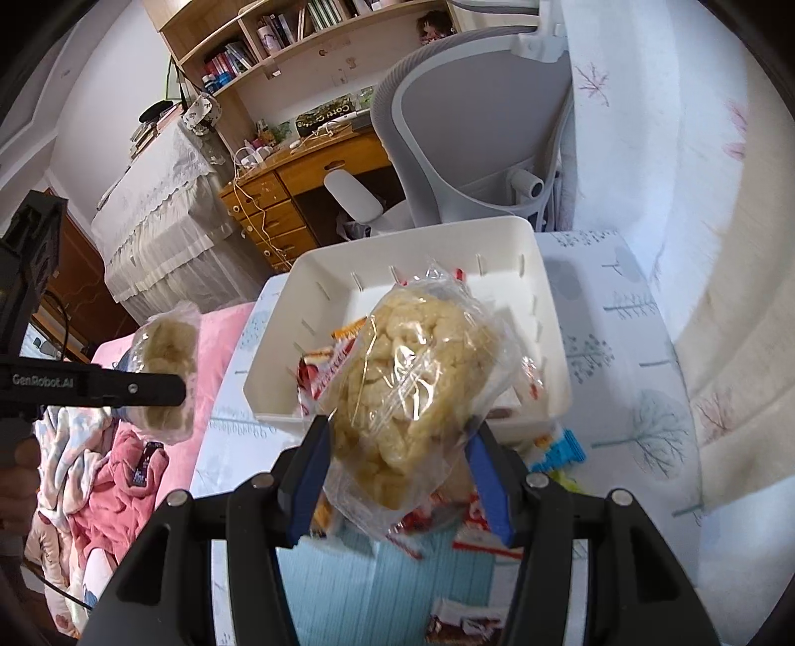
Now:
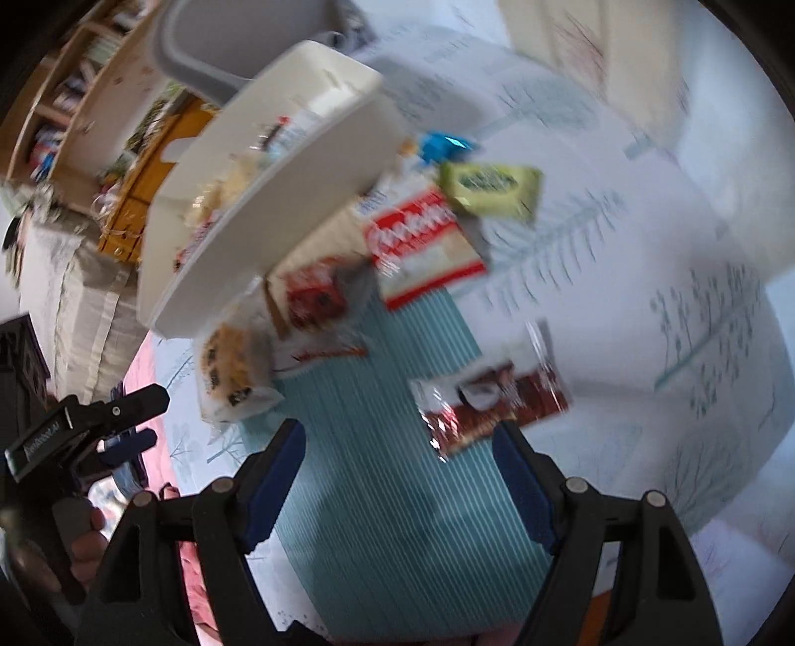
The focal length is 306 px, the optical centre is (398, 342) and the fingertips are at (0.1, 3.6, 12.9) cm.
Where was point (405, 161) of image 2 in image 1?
[534, 452]
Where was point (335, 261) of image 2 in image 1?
[440, 500]
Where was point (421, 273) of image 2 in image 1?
[488, 543]
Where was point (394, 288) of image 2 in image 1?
[466, 539]
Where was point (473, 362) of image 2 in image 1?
[480, 607]
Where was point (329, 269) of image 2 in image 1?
[433, 505]
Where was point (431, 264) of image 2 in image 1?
[498, 544]
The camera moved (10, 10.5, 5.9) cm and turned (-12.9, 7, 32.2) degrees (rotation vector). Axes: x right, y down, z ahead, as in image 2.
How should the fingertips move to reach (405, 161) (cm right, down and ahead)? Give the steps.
In image 1: (534, 452)
Lens distortion: too large to triangulate
Depth by eye ≈ 19.6 cm
Right of the camera ≈ 0.5 cm
Down from the camera ≈ -13.2 cm
Offset = (right, down, depth) - fingertips = (0.5, -13.2, 19.6) - (0.1, 3.6, 12.9) = (0.4, -16.8, 6.7) cm
Between the fingers? no
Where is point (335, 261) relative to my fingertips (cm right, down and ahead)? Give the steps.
In image 1: (440, 500)
Lens distortion: too large to triangulate
Depth by eye ≈ 20.0 cm
Right of the camera ≈ -4.3 cm
Down from the camera ≈ -5.5 cm
Offset = (right, down, depth) - fingertips = (-4.3, -5.5, 20.0) - (0.1, 3.6, 12.9) = (-4.4, -9.1, 7.1) cm
Between the fingers? no
